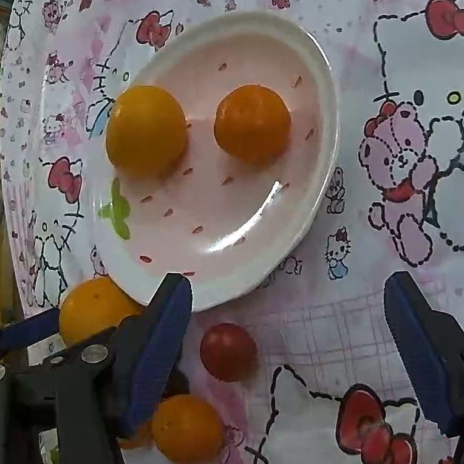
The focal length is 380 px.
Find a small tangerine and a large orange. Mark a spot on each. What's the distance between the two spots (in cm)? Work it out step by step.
Small tangerine: pixel (252, 125), depth ~ 19.5 cm
Large orange: pixel (93, 315), depth ~ 19.8 cm
Gap in the image plane ~ 15.0 cm
Depth gap = 19.8 - 19.5 = 0.3 cm
Straight-line distance = sqrt(gap in the image plane**2 + depth gap**2) = sqrt(15.0**2 + 0.3**2) = 15.0 cm
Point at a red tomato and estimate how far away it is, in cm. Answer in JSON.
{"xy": [228, 351], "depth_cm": 17.3}
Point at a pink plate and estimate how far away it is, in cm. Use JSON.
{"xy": [303, 218], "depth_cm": 17.2}
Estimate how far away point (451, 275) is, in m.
0.149
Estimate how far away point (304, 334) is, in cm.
17.4
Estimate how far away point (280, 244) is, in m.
0.175
